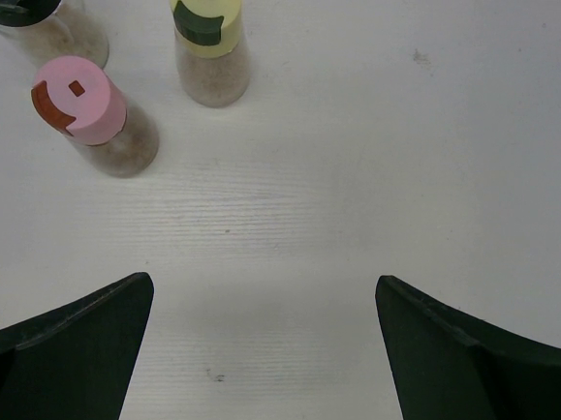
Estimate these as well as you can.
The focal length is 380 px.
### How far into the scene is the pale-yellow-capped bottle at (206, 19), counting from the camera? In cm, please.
roughly 23.8 centimeters

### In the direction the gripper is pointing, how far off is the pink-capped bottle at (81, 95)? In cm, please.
roughly 12.8 centimeters

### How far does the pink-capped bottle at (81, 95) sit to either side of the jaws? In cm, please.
left by 11.4 centimeters

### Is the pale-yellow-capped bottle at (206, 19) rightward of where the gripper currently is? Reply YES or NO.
NO

